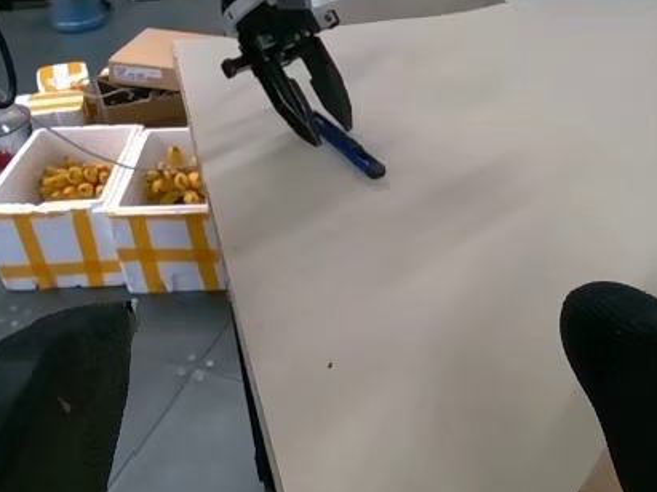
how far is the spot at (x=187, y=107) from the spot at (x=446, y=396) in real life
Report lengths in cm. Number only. 36.5
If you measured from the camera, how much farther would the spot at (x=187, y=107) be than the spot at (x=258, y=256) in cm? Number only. 17.3
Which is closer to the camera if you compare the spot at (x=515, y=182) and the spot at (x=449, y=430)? spot at (x=449, y=430)
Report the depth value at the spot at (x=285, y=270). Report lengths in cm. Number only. 35.7
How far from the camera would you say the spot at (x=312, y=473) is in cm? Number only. 24.7
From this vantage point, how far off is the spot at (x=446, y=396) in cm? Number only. 27.8
